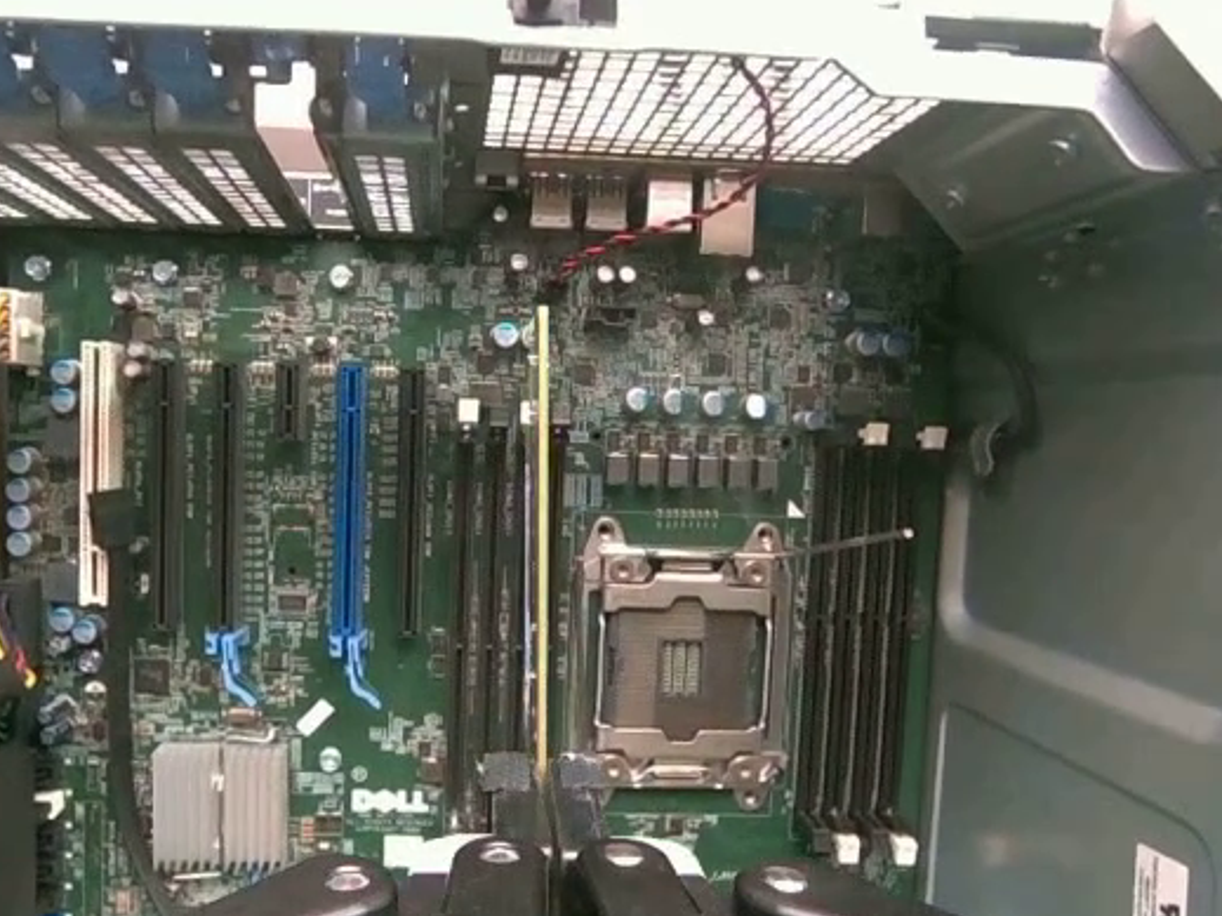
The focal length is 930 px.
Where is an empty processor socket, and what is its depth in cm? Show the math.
Location: (683, 660)
Edge pixels: (676, 787), (684, 547)
Span in pixels = sqrt((684 - 676)^2 + (787 - 547)^2) = 240 px
Real span ≈ 8.5 cm
Distance = focal length * real span / span in pixels = 930 * 8.5 / 240 = 32.9 cm
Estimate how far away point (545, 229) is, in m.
0.302
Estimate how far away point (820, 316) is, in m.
0.323
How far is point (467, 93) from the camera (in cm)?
23.0
